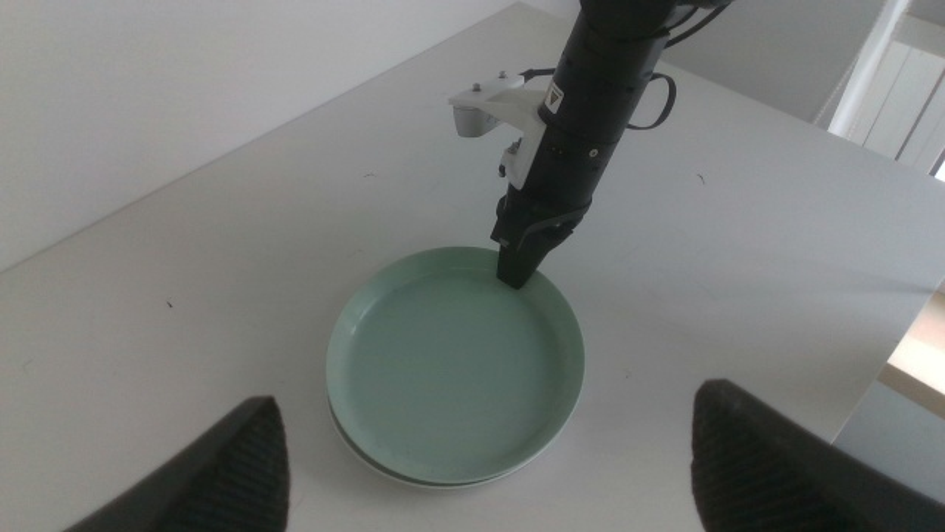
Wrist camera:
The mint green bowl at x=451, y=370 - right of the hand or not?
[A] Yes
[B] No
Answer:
B
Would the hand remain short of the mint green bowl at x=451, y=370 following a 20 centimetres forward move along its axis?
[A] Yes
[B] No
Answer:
A
